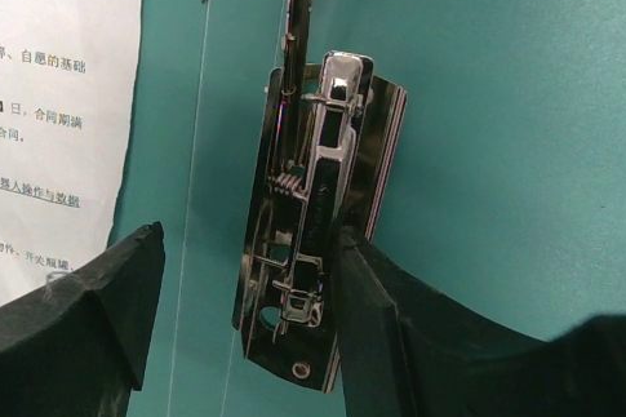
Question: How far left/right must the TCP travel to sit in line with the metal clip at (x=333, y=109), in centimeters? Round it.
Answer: For the metal clip at (x=333, y=109): 2 centimeters to the right.

